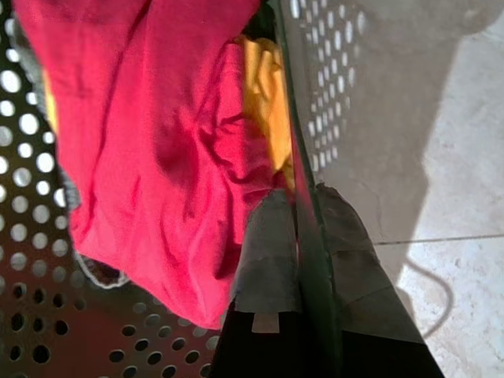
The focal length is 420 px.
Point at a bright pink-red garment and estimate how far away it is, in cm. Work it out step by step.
Position in the image: (162, 149)
Edges: (58, 157), (266, 145)
Size in the image = √((266 − 58)² + (157 − 145)²) = 208 px
True size ≈ 14.5 cm
Distance = focal length × true size ÷ size in the image = 420 × 14.5 ÷ 208 = 29.3 cm
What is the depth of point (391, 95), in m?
0.403
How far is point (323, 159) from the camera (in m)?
0.433
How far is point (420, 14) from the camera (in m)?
0.367
